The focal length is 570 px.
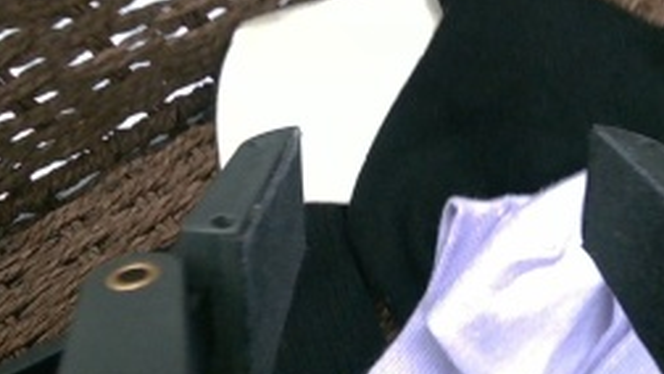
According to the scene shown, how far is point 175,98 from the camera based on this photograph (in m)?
0.206

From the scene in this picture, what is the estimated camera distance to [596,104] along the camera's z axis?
0.161 metres

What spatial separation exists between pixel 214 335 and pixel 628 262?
0.203 feet

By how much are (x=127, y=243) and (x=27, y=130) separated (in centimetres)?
4.7

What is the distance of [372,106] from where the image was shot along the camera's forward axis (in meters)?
0.189

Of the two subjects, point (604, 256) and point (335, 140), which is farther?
point (335, 140)

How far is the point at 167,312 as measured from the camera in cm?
6.6

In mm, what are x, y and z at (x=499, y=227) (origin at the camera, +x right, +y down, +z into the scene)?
(45, 11, 152)

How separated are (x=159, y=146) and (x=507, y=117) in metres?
0.123

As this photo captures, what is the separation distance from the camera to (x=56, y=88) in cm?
17.6

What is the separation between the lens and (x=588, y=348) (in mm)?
138

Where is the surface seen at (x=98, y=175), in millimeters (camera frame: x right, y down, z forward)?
(-82, -5, 210)

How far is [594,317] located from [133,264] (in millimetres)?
114

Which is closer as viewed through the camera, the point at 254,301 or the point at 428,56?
the point at 254,301

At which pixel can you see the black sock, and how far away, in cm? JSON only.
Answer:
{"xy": [588, 98], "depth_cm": 16.1}

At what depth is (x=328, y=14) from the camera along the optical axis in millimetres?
202

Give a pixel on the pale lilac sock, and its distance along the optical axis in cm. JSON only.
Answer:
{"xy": [525, 346], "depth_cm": 14.1}

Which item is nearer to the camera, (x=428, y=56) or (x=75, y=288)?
(x=428, y=56)

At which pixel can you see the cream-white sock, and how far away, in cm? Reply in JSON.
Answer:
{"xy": [320, 80], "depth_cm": 19.4}

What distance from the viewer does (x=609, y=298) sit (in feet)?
0.462
